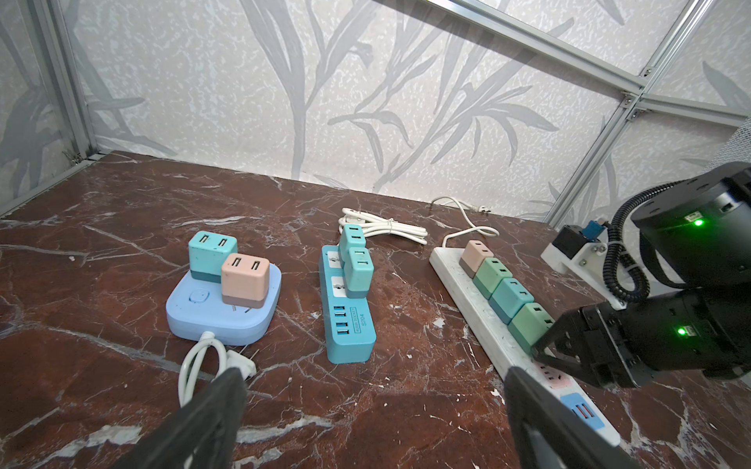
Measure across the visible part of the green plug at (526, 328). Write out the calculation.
Physical size ≈ 5.2 cm
Opposite edges: (517, 342), (542, 308)
Apparent size = √((542 − 517)² + (342 − 308)²) = 42 px
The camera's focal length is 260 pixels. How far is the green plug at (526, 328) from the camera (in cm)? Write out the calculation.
Depth = focal length × physical size / apparent size = 260 × 5.2 / 42 = 32.2 cm
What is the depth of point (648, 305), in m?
0.234
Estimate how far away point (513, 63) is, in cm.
60.8
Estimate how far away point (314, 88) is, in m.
0.556
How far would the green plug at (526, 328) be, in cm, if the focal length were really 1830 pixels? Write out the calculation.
Depth = focal length × physical size / apparent size = 1830 × 5.2 / 42 = 226.6 cm
